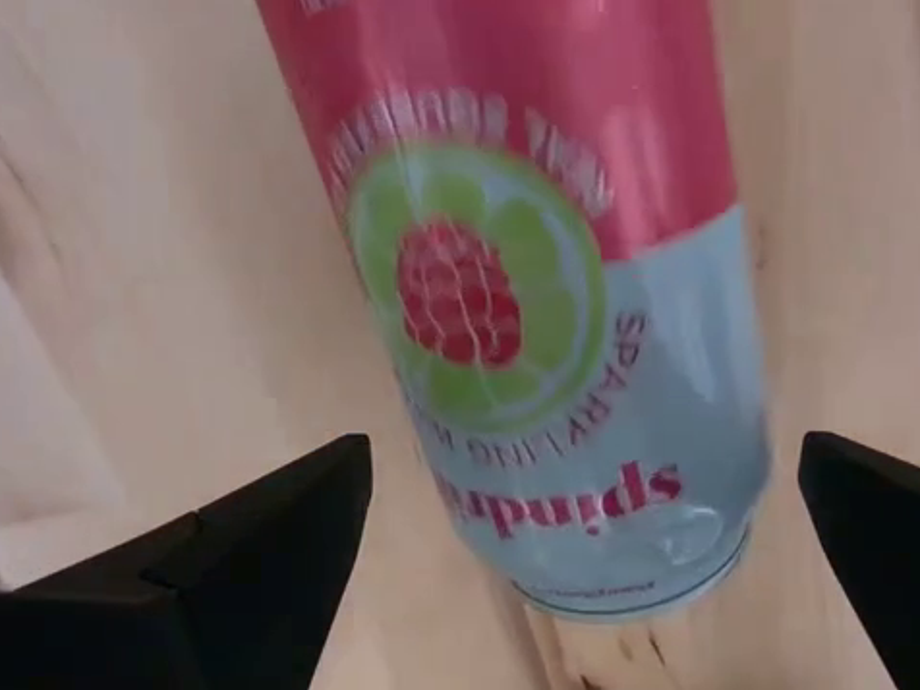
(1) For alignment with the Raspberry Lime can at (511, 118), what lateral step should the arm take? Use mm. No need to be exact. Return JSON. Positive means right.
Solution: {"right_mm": -13}
